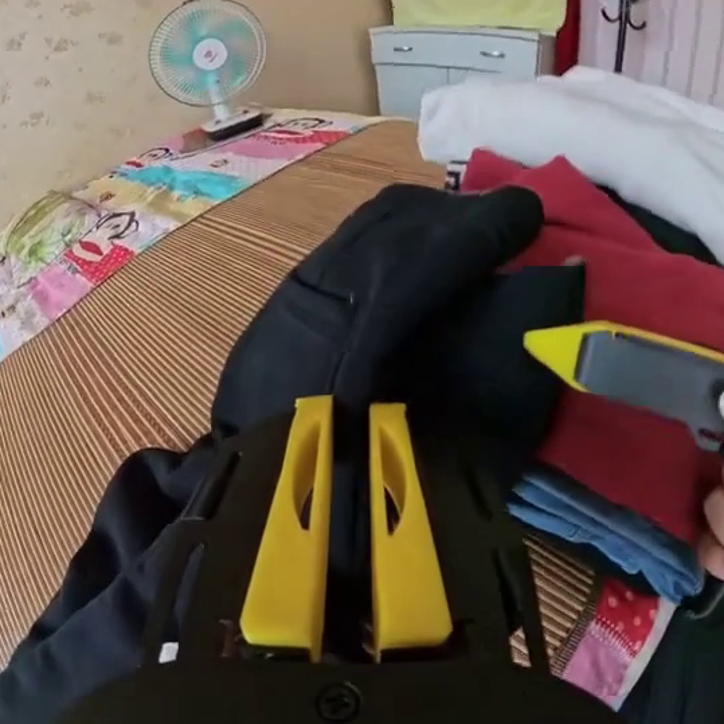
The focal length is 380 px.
[request] I'm checking: point (54, 446) further than 80cm from the camera?
A) No B) Yes
[reply] A)
[request] Can you tell how far point (289, 555) is from the camera?
A) 10cm B) 7cm C) 5cm D) 15cm
[reply] B)
[request] Of the two, point (211, 145) and point (195, 246), which one is farther back?
A) point (211, 145) B) point (195, 246)
[reply] A)
